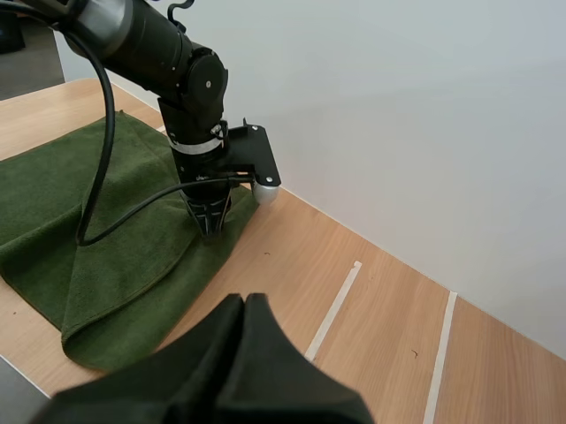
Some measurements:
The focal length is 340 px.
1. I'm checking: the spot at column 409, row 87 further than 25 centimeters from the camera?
yes
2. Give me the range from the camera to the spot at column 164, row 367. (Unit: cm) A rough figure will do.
6 centimeters
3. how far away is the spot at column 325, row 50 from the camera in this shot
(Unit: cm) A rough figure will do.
47 centimeters
